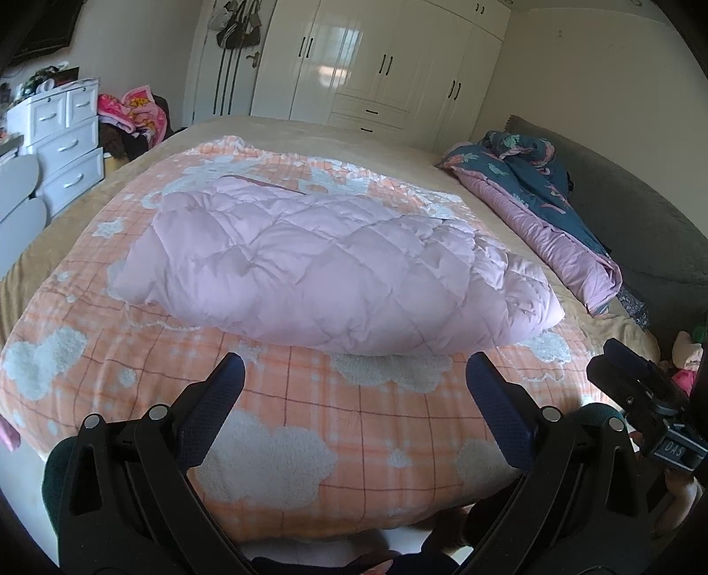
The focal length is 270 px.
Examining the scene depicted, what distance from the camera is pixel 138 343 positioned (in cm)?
22.3

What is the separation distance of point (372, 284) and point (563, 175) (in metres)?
1.699

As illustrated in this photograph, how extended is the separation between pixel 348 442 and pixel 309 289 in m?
0.150

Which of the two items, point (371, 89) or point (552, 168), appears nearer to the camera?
point (552, 168)

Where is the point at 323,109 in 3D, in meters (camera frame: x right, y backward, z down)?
(-0.303, -2.324, -1.730)

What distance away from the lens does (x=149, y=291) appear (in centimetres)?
20.0

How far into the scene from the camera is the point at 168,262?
0.208 meters

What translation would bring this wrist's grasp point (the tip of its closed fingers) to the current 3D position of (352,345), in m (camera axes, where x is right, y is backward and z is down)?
(-0.001, -0.145, 0.030)

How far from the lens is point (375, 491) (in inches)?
7.58

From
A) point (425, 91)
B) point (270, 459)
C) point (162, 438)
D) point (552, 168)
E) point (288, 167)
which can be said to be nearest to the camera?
point (162, 438)

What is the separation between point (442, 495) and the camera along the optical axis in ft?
0.643

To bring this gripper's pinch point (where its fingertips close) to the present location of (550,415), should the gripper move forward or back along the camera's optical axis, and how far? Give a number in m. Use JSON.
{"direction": "back", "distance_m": 0.069}

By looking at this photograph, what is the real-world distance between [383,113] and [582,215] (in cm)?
212.1

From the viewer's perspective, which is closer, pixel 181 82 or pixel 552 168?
pixel 552 168

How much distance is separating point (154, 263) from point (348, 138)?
4.826ft

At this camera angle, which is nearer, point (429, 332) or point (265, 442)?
point (265, 442)

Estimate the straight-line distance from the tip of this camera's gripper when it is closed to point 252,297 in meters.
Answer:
0.136

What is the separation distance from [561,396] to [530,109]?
2.637 meters

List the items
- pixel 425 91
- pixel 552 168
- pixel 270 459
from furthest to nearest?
pixel 425 91
pixel 552 168
pixel 270 459

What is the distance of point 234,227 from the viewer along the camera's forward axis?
27.6 cm

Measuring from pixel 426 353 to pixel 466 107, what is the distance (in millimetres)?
3147

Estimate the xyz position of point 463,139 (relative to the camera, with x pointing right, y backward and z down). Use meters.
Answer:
(1.270, -2.671, -1.658)

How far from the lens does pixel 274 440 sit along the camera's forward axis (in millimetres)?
208

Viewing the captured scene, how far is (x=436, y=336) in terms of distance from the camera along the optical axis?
29.8 centimetres

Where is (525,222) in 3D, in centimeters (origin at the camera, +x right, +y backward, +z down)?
(65.3, -87.1, -22.9)

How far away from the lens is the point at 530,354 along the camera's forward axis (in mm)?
375

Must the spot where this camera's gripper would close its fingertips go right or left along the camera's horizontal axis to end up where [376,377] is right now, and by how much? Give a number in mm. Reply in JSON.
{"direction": "right", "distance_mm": 26}
